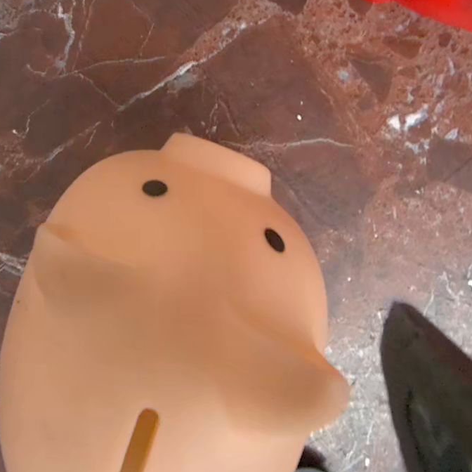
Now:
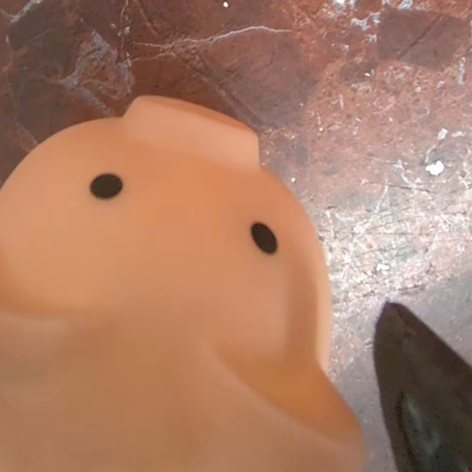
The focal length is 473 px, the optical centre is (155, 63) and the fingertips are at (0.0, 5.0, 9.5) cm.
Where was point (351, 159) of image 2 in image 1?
[401, 266]
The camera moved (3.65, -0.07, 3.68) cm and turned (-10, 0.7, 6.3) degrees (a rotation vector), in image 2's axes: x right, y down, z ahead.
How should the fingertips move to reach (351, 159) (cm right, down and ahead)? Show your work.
In image 1: (401, 266)
Lens distortion: small
Corrected for the turn = (401, 266) rotated by (10, -0.7, -6.3) degrees = (397, 148)
Disparity in x = 397 - 351 = 46 px
Pixels from centre = 397 - 155 = 242 px
Depth = (focal length * move right - pixels from centre * move ahead) / disparity = (473 * 3.65 - 242 * 3.68) / 46 = (1726.45 - 890.56) / 46 = 835.89 / 46 = 18.2 cm
Right of the camera: about 7.6 cm
Down from the camera: about 3.5 cm
From the fingertips = (right, down, depth) - fingertips = (7.6, 3.5, 18.2) - (0.0, 5.0, 9.5) = (7.6, -1.5, 8.7) cm
If I closed now, would that point be between the fingertips? no
